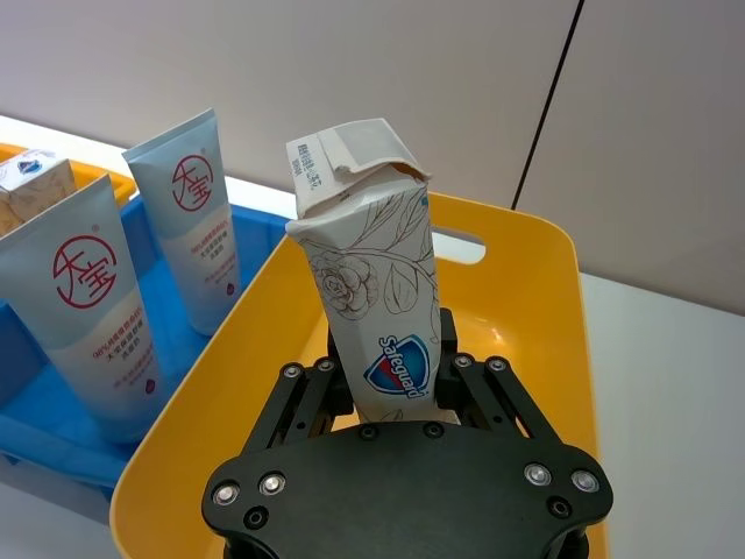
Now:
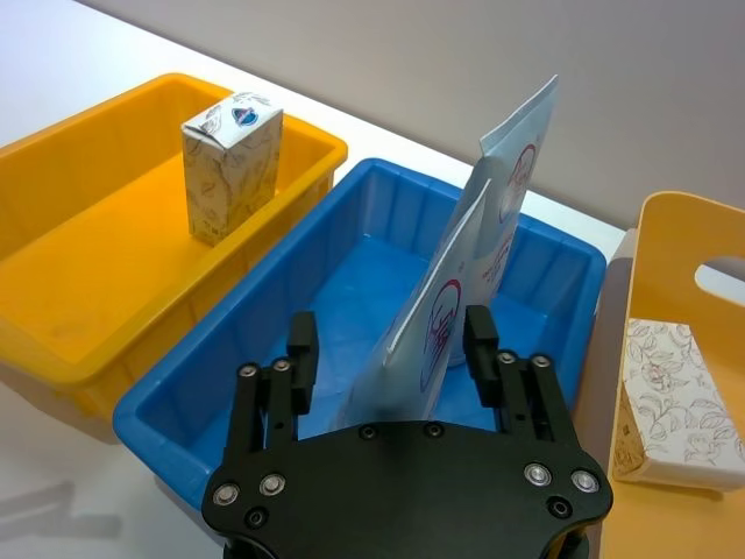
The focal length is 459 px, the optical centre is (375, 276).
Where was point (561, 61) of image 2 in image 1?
[300, 104]
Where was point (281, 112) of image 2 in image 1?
[66, 160]
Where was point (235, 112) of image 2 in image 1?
[21, 164]
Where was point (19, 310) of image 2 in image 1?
out of view
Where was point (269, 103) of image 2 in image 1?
[55, 155]
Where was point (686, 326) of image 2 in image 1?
hidden
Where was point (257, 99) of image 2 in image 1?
[44, 153]
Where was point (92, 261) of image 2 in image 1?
out of view
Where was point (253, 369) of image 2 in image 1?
on the gripper
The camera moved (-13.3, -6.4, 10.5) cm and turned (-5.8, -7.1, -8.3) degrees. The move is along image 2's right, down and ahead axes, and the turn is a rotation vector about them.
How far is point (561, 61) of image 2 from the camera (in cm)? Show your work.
In image 1: (300, 104)
Lens distortion: small
With the camera's turn undone = (300, 104) rotated by (5.8, 7.1, 8.3) degrees = (385, 45)
Disparity in x = 385 − 561 = -176 px
Pixels from centre = 385 − 375 = 10 px
Depth = (focal length × move right − pixels from centre × move ahead) ÷ disparity = (459 × (-13.3) − 10 × 10.5) ÷ (-176) = (-6104.7 − 105) ÷ (-176) = -6209.7 ÷ (-176) = 35.3 cm
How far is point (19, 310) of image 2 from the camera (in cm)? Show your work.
In image 1: out of view, so can't triangulate
Estimated depth ≈ 28.4 cm
